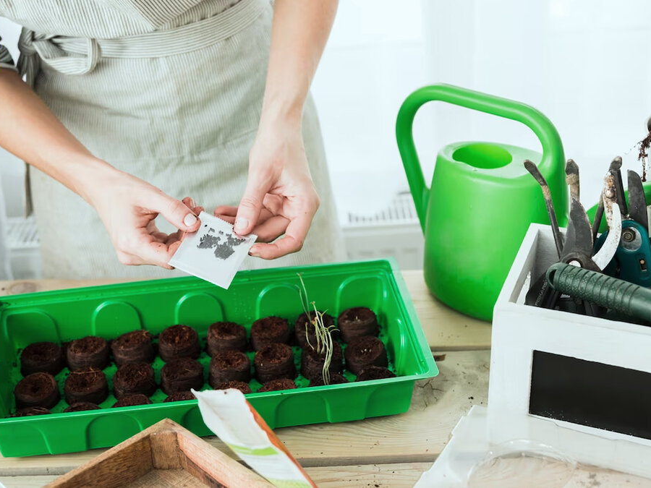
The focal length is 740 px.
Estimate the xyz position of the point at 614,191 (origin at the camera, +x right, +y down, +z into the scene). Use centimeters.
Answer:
(30, -5, 77)

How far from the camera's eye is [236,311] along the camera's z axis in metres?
1.08

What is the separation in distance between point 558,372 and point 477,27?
1.25 meters

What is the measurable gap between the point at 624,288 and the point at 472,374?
13.0 inches

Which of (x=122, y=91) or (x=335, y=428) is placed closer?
(x=335, y=428)

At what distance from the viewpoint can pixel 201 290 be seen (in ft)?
3.48

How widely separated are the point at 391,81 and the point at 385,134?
147 millimetres

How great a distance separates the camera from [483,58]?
1.79 metres

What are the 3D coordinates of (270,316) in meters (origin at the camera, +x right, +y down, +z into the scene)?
(-0.08, 0.11, 1.07)

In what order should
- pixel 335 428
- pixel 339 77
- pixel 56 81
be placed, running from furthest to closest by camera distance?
pixel 339 77
pixel 56 81
pixel 335 428

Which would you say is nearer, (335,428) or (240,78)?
(335,428)

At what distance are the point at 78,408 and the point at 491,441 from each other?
0.48m

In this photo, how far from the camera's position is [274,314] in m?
1.08

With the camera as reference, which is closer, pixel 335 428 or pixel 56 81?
pixel 335 428

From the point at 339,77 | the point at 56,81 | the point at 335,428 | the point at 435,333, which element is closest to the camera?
the point at 335,428

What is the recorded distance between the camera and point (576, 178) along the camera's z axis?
0.78 m

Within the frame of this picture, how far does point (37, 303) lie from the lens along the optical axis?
3.42 ft

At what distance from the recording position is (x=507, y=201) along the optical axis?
0.95 meters

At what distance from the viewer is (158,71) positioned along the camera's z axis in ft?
3.94

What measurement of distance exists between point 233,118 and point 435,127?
2.48 ft

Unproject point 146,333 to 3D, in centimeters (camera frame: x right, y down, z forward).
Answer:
(-25, 13, 103)

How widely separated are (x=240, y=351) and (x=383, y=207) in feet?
3.61

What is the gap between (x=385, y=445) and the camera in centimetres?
84
